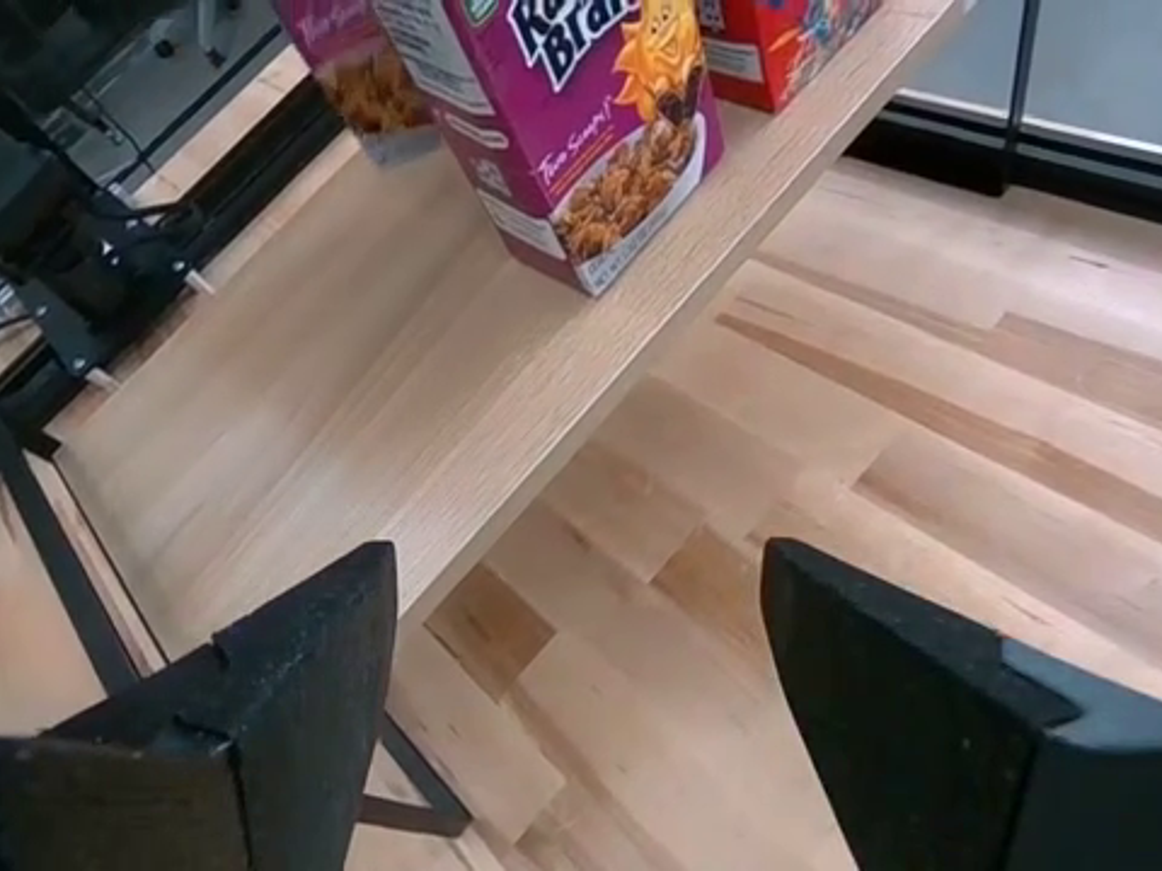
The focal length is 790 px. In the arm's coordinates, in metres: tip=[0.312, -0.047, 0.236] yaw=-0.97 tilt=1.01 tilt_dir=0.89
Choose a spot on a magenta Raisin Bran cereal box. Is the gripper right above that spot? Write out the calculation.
Magenta Raisin Bran cereal box: at (344, 49)
Going straight down, the gripper lands at: (811, 813)
Error right in the picture ≈ -0.078 m
Error up in the picture ≈ 0.203 m
Picture right, in the arm's axes = (cos(yaw), sin(yaw)) = (cos(-0.97), sin(-0.97)) = (0.565, -0.825)
Picture up, in the arm's axes = (-sin(yaw), cos(yaw)) = (0.825, 0.565)
Move = error right × picture right + error up × picture up = -0.078 × (0.565, -0.825) + 0.203 × (0.825, 0.565) = (0.123, 0.179) m
Target = tip + move = (0.312, -0.047) + (0.123, 0.179) = (0.435, 0.132) m
Distance to move = √(0.123² + 0.179²) = 0.217 m
Lined up (within 0.02 m)? 0.217 ≥ 0.02, so no
